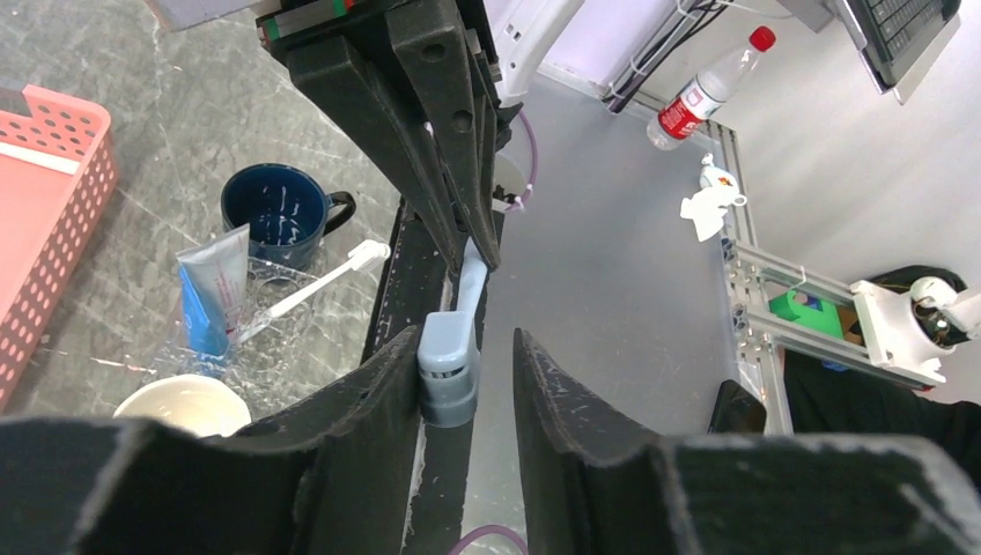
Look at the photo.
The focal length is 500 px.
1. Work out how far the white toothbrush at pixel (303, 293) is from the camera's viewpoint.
41.7 cm
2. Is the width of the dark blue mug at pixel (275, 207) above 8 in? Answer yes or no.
no
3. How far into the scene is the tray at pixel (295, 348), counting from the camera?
48.3 cm
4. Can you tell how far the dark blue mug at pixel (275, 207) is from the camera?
50.1 cm
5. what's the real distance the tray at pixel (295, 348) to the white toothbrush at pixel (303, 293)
9.2 cm
